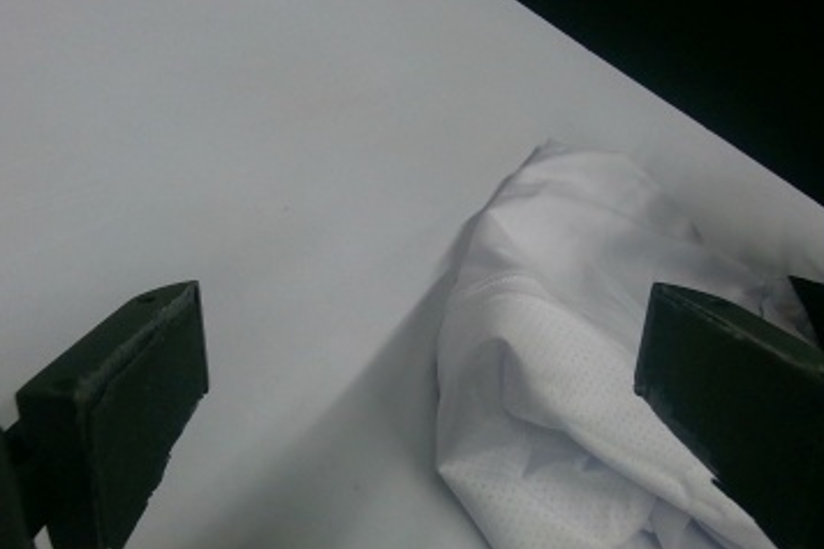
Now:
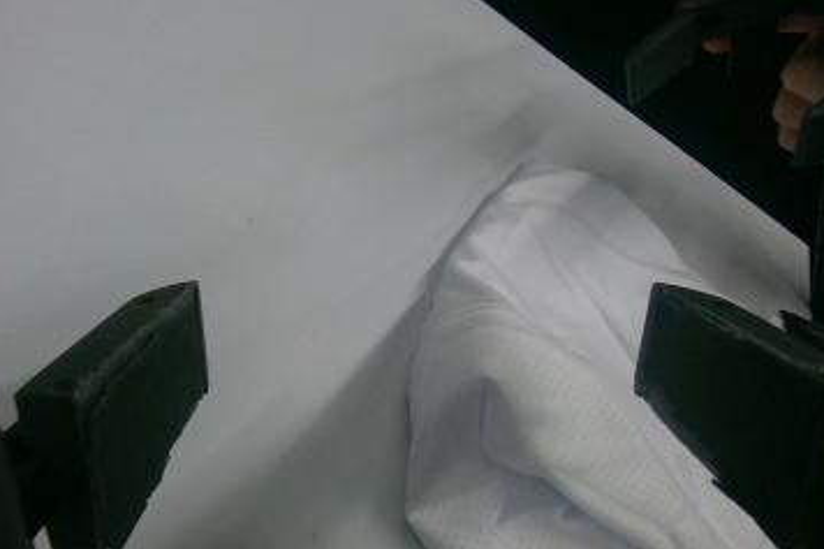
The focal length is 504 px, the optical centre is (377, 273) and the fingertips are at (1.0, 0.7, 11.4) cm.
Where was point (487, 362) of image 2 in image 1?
[502, 327]
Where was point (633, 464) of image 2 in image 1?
[642, 416]
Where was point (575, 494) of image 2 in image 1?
[589, 444]
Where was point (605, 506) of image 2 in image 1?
[618, 454]
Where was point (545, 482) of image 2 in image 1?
[565, 436]
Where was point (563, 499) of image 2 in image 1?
[583, 451]
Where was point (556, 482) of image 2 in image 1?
[572, 434]
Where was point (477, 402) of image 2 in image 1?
[496, 365]
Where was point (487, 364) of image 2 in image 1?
[502, 329]
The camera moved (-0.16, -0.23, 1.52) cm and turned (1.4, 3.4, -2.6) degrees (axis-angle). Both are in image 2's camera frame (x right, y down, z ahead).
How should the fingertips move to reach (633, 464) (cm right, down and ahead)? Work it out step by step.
In image 1: (642, 416)
Lens distortion: small
Corrected for the turn = (642, 416) rotated by (-1.4, -3.4, 2.6) degrees = (600, 436)
Parallax in x = 600 - 633 = -33 px
Pixels from centre = 600 - 377 = 223 px
Depth = (focal length · move right - pixels from centre · move ahead) / parallax = (504 · (-0.16) - 223 · 1.52) / (-33) = (-80.64 - 338.96) / (-33) = -419.6 / (-33) = 12.7 cm
Right of the camera = (x - centre x) · depth / focal length = (633 - 377) · 12.7 / 504 = 6.5 cm
Down from the camera = (y - centre y) · depth / focal length = (464 - 273) · 12.7 / 504 = 4.8 cm
From the fingertips = (right, down, depth) - fingertips = (6.5, 4.8, 12.7) - (1.0, 0.7, 11.4) = (5.5, 4.1, 1.3) cm
Is that point where the fingertips would close? no
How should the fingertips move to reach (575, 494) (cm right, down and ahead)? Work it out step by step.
In image 1: (589, 444)
Lens distortion: small
Corrected for the turn = (589, 444) rotated by (-1.4, -3.4, 2.6) degrees = (548, 463)
Parallax in y = 463 - 494 = -31 px
Pixels from centre = 463 - 273 = 190 px
Depth = (focal length · move down - pixels from centre · move ahead) / parallax = (504 · (-0.23) - 190 · 1.52) / (-31) = (-115.92 - 288.8) / (-31) = -404.72 / (-31) = 13.1 cm
Right of the camera = (x - centre x) · depth / focal length = (575 - 377) · 13.1 / 504 = 5.1 cm
Down from the camera = (y - centre y) · depth / focal length = (494 - 273) · 13.1 / 504 = 5.7 cm
From the fingertips = (right, down, depth) - fingertips = (5.1, 5.7, 13.1) - (1.0, 0.7, 11.4) = (4.1, 5.0, 1.7) cm
Is that point where the fingertips would close? no
